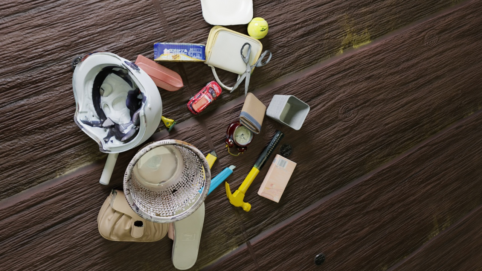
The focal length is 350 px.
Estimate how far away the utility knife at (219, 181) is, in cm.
114.3
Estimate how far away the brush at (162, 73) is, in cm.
98.3
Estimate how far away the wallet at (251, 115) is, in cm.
110.9
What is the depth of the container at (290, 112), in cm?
113.8
